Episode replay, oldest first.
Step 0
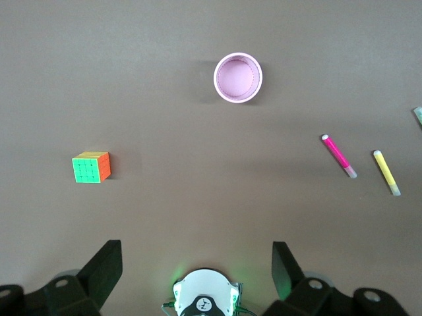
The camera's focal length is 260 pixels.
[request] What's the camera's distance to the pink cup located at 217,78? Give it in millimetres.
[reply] 511 millimeters
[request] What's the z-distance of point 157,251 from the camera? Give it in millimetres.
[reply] 712 millimeters
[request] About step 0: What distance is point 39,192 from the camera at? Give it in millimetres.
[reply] 671 millimeters
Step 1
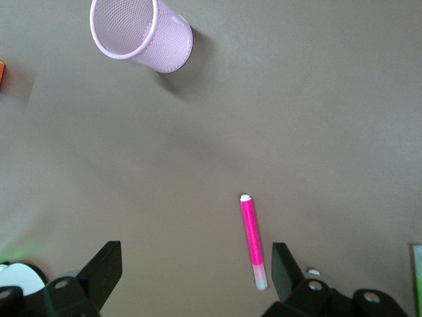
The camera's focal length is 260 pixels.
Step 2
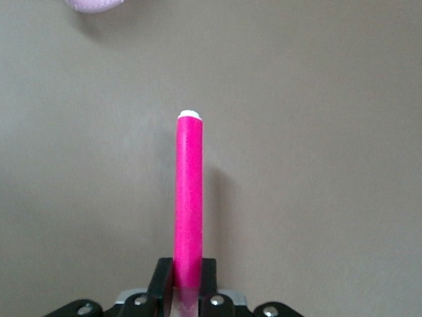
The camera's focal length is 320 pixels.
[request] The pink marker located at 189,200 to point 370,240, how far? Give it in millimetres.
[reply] 117 millimeters
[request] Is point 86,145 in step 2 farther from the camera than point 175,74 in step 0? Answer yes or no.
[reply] No
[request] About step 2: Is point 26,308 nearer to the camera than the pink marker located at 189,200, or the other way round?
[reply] The pink marker located at 189,200
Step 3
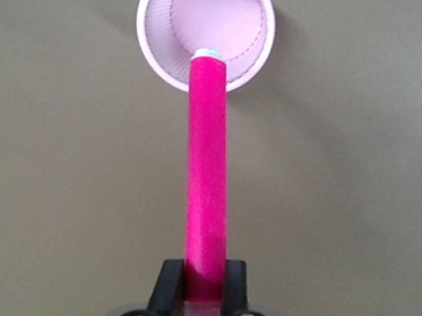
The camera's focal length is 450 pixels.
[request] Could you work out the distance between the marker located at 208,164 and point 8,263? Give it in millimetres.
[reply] 408 millimeters
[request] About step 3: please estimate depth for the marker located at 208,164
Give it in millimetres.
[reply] 163 millimeters
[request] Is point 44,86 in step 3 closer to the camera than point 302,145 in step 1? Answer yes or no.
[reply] No
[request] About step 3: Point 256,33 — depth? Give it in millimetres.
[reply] 377 millimeters
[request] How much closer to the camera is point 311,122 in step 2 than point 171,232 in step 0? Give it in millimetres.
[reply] 464 millimeters
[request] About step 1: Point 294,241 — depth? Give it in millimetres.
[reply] 336 millimeters
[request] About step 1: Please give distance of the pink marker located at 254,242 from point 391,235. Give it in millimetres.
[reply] 162 millimeters
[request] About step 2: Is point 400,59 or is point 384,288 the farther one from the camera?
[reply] Point 400,59
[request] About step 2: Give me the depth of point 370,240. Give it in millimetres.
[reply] 192 millimeters
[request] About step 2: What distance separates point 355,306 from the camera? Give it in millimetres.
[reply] 179 millimeters
